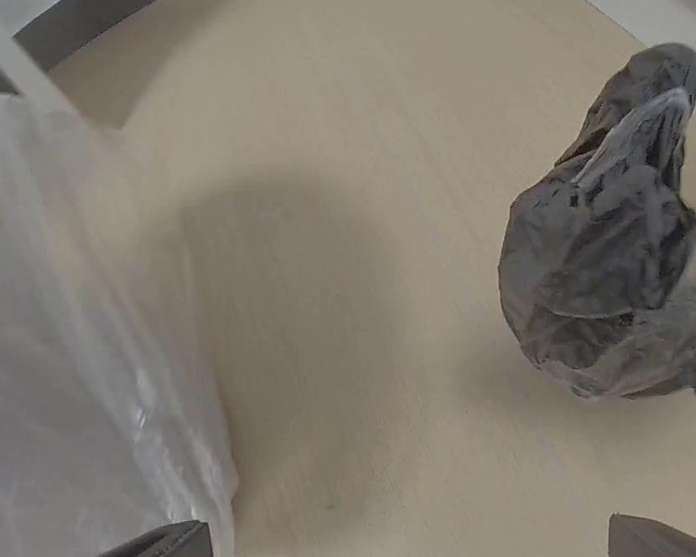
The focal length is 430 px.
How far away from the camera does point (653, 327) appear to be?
0.114m

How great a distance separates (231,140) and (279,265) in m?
0.160

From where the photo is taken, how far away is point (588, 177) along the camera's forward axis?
11.0cm

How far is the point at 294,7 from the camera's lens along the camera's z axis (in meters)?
0.504

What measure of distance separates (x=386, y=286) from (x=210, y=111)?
11.56 inches

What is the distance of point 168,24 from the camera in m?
0.601

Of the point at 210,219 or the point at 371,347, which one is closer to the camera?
the point at 371,347

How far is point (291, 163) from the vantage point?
36.3 cm

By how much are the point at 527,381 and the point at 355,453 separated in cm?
10.7

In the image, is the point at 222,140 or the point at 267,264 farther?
the point at 222,140

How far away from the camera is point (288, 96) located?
0.411m

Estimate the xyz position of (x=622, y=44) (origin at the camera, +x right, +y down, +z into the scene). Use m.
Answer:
(0.246, -0.223, 0.329)

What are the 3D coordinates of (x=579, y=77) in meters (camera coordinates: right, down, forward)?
(0.192, -0.176, 0.323)

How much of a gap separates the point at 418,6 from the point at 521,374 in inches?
16.11

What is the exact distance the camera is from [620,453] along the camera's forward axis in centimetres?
19.2

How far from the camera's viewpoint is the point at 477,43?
37.6 centimetres

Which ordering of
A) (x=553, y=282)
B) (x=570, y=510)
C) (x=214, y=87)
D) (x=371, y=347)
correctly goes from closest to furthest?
(x=553, y=282) → (x=570, y=510) → (x=371, y=347) → (x=214, y=87)

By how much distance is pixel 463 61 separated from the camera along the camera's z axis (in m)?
0.367

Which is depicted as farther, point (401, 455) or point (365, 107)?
point (365, 107)

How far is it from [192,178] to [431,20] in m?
0.287

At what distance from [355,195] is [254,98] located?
18.6 cm

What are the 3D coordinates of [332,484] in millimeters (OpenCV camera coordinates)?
(-11, 118, 235)

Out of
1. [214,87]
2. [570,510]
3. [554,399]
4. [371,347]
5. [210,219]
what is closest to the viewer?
[570,510]
